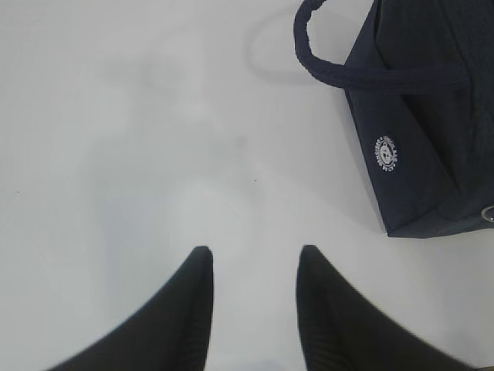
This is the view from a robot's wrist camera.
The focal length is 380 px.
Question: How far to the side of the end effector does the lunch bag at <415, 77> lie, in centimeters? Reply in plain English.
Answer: The off-center distance of the lunch bag at <415, 77> from the gripper centerline is 10.6 centimeters to the right.

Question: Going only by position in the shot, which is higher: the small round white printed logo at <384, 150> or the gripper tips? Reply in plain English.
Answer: The small round white printed logo at <384, 150> is higher in the shot.

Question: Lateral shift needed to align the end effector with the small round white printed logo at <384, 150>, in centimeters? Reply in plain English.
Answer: The lateral move that lines the hand up with the small round white printed logo at <384, 150> is 12.7 centimeters to the right.

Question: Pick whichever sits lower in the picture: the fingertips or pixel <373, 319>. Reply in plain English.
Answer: In the picture, pixel <373, 319> appears lower than the fingertips.

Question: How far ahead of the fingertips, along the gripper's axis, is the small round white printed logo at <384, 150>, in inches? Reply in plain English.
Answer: The approach depth from the fingertips to the small round white printed logo at <384, 150> is about 9.7 inches.

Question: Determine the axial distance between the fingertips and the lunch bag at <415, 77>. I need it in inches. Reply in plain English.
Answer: In the pointing direction, the distance still to close between the jaws and the lunch bag at <415, 77> is 6.0 inches.

